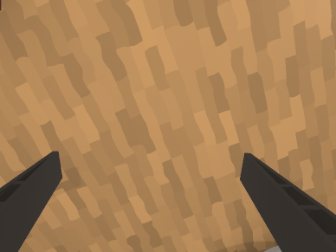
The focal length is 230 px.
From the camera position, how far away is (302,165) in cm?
19.1

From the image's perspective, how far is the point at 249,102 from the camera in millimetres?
168

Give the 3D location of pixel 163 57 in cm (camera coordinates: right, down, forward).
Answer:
(-0.3, -4.4, 14.9)

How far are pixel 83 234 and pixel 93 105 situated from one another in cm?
10.9

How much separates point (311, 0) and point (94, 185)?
0.621 ft

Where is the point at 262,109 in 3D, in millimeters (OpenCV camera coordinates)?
(67, -12, 171)

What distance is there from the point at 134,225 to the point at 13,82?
5.44 inches

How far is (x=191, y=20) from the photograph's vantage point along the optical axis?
0.14 metres

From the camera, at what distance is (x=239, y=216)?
19.9 cm

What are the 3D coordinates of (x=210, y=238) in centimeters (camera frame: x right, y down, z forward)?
(3.7, 9.8, 20.2)

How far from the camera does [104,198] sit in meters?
0.17

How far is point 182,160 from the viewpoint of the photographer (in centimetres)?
17.4

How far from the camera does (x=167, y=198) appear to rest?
7.18 inches

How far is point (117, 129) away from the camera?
0.16m

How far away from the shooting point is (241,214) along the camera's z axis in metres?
0.20
